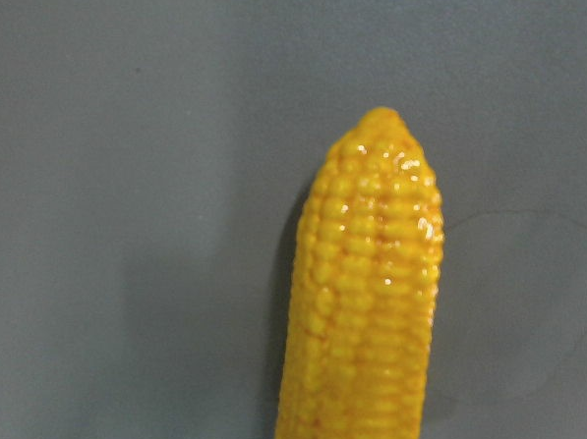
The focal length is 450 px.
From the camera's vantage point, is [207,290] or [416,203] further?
[207,290]

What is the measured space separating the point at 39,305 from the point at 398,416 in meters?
0.120

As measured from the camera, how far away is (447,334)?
0.496 feet

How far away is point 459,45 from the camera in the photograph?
0.442 ft

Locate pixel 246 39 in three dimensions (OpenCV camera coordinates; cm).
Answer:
(-1.4, -5.4, 13.6)

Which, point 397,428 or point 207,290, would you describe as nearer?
point 397,428

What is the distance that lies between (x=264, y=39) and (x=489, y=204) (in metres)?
0.086

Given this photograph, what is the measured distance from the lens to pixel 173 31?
136 mm

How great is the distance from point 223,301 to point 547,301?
0.350 feet

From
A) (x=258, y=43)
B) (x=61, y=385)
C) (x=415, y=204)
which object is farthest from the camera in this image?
(x=61, y=385)

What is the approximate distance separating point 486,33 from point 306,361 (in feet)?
0.353

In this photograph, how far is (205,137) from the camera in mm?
141

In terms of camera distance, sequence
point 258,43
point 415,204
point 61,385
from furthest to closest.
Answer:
point 61,385 → point 258,43 → point 415,204

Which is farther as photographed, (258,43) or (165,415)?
(165,415)

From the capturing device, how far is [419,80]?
5.38 inches

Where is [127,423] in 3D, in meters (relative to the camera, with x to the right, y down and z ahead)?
(-0.059, 0.072, 0.160)

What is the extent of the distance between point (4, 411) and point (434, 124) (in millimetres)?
176

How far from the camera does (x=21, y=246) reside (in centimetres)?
14.8

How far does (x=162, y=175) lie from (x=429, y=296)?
88mm

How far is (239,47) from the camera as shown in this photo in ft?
0.446

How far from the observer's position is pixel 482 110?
5.43 inches

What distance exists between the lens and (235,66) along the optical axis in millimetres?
137

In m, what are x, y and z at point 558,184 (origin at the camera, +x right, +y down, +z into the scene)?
(0.083, -0.011, 0.142)
